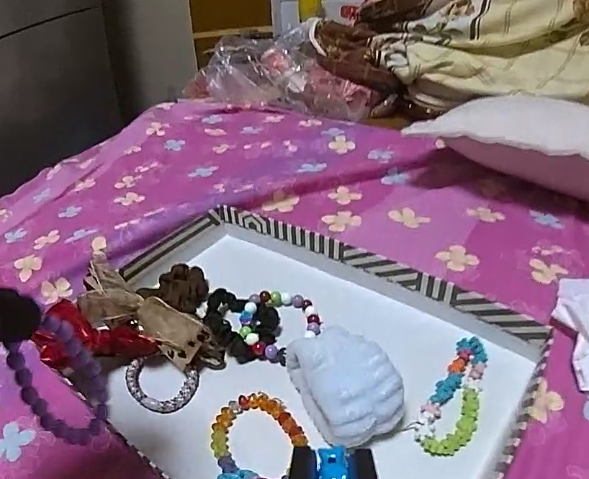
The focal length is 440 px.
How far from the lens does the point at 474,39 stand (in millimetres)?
824

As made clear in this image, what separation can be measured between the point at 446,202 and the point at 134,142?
54.3 cm

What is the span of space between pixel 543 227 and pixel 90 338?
0.469 metres

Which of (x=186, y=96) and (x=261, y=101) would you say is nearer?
(x=261, y=101)

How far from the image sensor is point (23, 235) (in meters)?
0.547

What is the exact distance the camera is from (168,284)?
358mm

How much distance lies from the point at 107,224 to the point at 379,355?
0.412 metres

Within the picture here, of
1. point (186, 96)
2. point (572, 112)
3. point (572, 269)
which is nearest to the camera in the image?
point (572, 269)

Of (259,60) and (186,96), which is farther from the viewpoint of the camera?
(186,96)

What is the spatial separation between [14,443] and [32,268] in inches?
9.26

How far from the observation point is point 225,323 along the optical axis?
31.3cm

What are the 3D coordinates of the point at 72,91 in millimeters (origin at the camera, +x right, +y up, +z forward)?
(-719, 526, 1272)

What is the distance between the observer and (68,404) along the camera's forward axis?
28.8 centimetres

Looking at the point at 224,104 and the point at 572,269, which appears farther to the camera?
the point at 224,104

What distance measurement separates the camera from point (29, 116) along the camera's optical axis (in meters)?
1.156

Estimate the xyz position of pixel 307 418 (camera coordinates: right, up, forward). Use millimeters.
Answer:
(7, -112, 261)

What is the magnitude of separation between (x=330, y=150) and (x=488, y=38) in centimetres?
48.9

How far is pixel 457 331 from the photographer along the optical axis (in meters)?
0.313

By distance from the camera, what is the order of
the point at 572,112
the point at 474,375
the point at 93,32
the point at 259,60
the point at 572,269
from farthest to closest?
1. the point at 93,32
2. the point at 259,60
3. the point at 572,112
4. the point at 572,269
5. the point at 474,375

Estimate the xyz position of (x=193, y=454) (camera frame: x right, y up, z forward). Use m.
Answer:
(-0.065, -0.129, 0.244)

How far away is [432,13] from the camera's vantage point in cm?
90.3

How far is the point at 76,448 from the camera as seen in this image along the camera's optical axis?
25.4cm

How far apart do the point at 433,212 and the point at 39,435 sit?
437 mm
